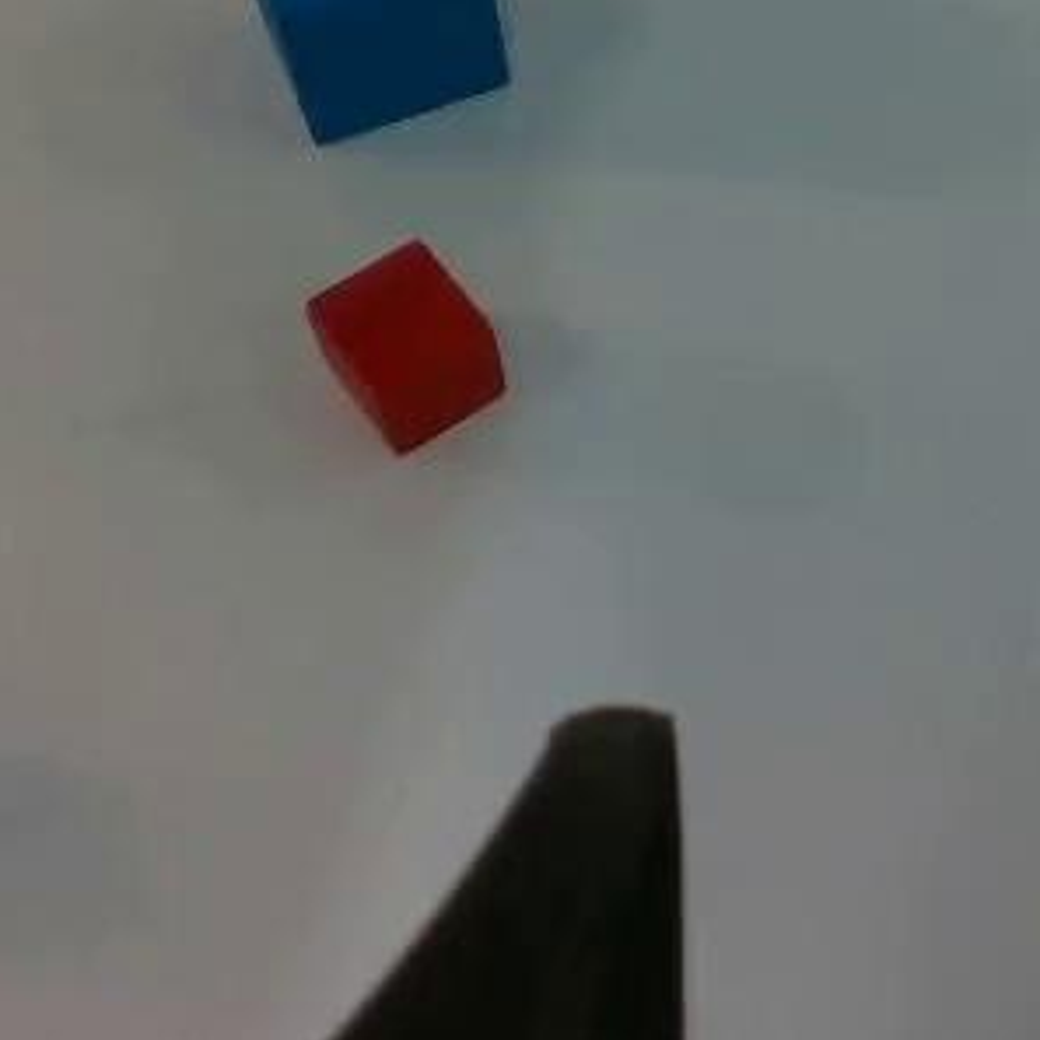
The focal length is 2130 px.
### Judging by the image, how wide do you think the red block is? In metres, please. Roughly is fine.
0.03 m.

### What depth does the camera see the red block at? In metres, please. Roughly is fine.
0.44 m.

